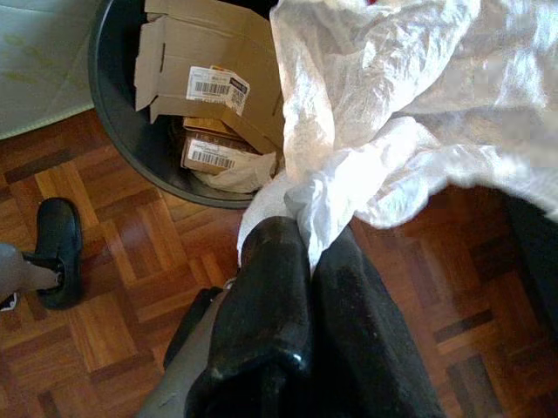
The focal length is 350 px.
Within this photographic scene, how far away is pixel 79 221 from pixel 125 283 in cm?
14.3

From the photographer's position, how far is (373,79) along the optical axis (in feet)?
0.362

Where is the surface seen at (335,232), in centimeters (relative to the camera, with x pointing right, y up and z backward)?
(1.2, -0.6, -7.3)

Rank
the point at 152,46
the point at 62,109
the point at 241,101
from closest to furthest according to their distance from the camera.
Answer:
the point at 152,46 → the point at 241,101 → the point at 62,109

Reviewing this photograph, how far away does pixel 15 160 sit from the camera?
0.635m

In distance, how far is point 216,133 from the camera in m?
0.511

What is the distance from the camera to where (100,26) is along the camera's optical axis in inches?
13.46

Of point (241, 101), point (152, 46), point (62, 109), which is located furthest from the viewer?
point (62, 109)

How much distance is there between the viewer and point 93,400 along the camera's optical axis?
66.6cm

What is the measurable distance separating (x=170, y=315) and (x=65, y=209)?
0.272 metres

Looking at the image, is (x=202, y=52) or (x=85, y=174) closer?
(x=202, y=52)

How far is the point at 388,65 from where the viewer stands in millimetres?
111

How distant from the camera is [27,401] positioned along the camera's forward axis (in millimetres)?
659

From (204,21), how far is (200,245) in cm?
38.8

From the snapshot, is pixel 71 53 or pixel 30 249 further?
pixel 30 249

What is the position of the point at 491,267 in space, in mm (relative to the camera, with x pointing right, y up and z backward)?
(426, -124, -685)

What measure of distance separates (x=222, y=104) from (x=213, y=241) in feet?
0.888

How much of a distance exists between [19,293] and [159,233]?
23.1 centimetres

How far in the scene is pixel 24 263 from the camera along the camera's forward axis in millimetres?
512

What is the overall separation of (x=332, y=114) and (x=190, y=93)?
0.409m

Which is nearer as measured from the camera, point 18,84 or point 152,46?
point 152,46

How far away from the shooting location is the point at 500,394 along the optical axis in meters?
0.705

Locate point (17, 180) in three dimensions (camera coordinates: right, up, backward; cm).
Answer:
(-47.1, 4.5, -63.9)
